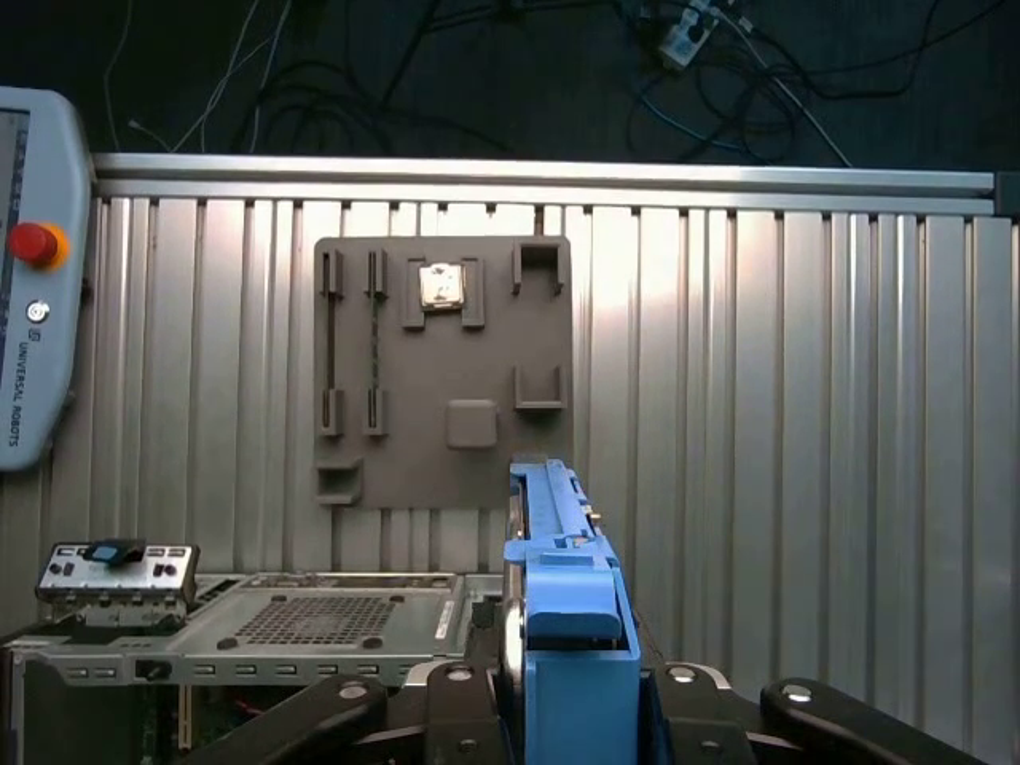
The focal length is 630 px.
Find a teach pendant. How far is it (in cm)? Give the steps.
Position in the image: (34, 287)
Edge pixels: (47, 91), (47, 448)
Size in the image = 448 − 91 = 357 px
Physical size ≈ 27.7 cm
Depth = focal length × physical size / size in the image = 630 × 27.7 / 357 = 48.9 cm
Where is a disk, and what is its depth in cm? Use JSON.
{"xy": [564, 614], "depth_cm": 10.7}
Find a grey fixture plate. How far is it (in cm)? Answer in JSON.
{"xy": [445, 368], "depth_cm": 50.6}
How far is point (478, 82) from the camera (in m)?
1.358
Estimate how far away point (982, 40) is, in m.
1.372
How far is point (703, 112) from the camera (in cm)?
136.7
